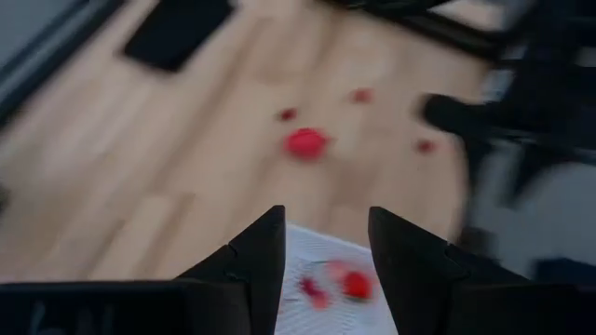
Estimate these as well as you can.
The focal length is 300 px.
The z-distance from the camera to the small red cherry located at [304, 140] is 47 cm.
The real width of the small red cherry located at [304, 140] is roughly 6 cm.
